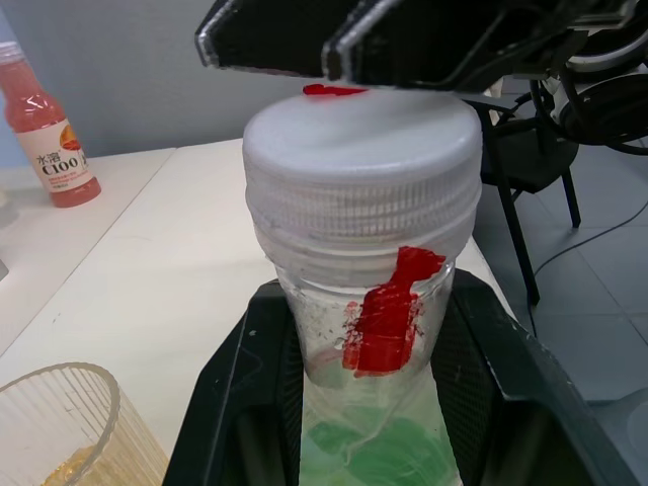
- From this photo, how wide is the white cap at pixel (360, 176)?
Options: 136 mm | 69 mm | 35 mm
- 35 mm
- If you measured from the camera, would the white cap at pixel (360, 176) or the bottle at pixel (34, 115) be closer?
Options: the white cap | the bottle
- the white cap
